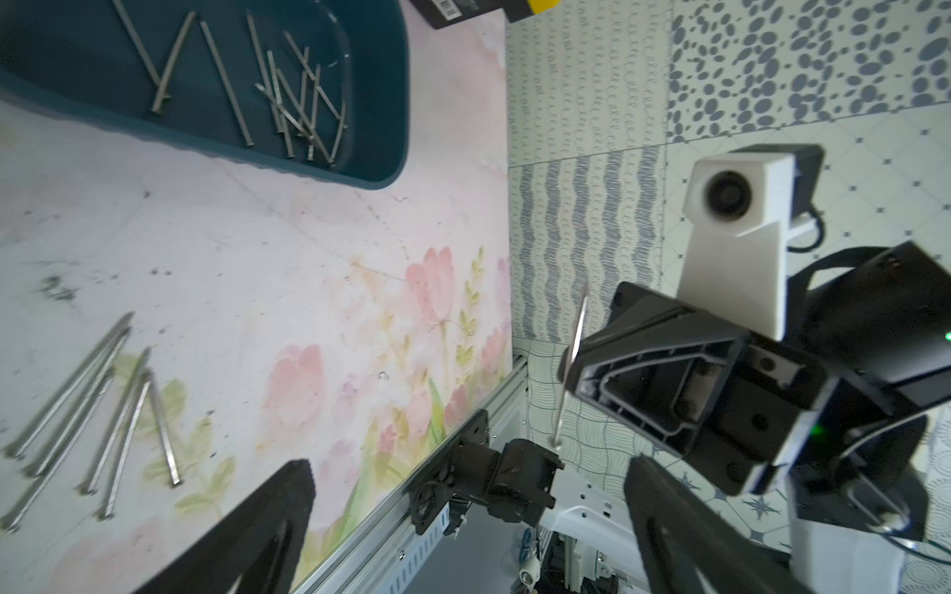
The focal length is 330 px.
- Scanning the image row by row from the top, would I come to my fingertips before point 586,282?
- no
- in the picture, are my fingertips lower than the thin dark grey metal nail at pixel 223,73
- yes
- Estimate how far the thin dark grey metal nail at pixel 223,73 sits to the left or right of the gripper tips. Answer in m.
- left: 0.164 meters
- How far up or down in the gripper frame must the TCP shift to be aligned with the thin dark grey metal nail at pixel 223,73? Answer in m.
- up: 0.108 meters
